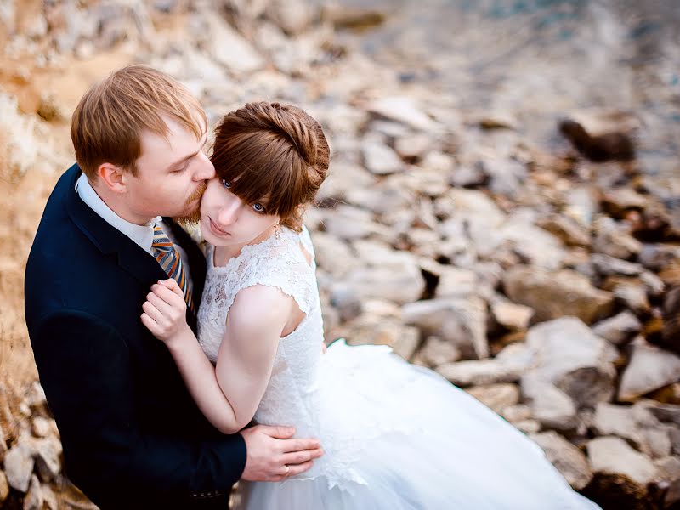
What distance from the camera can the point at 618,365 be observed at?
3.69 meters

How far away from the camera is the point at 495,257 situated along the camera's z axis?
4.74 metres

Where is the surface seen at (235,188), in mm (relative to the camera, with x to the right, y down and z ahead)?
(-308, -196, 1646)

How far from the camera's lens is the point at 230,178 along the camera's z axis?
65.2 inches

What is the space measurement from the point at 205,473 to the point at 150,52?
6004 mm

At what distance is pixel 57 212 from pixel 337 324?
7.74ft

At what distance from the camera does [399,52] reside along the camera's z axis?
1103 cm

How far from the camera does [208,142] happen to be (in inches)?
81.5

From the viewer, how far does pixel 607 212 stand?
5.82 metres

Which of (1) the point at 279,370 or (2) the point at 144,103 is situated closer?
(2) the point at 144,103

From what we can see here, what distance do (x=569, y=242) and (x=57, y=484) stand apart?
4.40 metres

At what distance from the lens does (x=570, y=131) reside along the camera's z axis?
7582 mm

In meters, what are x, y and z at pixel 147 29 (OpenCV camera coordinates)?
(-2.29, -2.69, 6.67)

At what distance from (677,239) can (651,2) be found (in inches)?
337

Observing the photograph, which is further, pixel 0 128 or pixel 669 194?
pixel 669 194

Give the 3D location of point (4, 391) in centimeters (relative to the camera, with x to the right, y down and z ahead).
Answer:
(-143, 58, 238)

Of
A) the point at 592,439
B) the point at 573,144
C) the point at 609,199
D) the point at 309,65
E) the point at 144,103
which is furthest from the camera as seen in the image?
the point at 309,65

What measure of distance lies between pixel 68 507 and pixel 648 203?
581 cm

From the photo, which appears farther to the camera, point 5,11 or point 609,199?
point 609,199

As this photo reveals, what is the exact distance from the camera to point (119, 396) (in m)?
1.53

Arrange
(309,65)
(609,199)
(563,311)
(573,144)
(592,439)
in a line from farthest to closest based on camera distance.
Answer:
1. (309,65)
2. (573,144)
3. (609,199)
4. (563,311)
5. (592,439)

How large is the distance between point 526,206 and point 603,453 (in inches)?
134

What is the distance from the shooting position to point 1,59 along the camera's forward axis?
4.12 m
